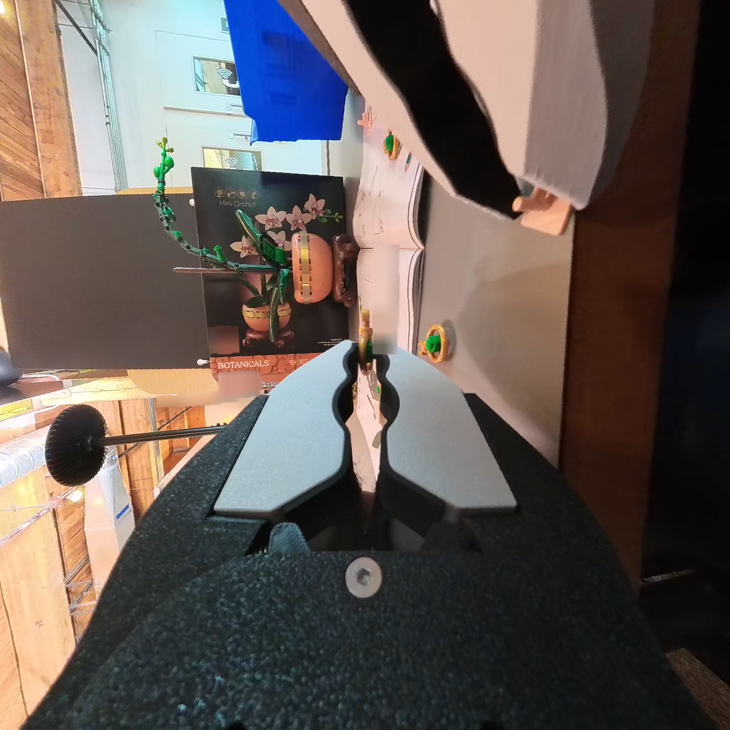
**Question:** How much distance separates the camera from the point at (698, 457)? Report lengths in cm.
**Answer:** 9.2 cm.

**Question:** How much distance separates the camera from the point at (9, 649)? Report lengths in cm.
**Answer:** 275.5 cm.

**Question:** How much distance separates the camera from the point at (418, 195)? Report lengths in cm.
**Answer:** 15.5 cm.

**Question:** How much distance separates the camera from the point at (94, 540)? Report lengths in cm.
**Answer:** 304.2 cm.

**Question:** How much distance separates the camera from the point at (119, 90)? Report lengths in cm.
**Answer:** 391.5 cm.

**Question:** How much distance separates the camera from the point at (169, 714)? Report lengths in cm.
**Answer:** 3.8 cm.

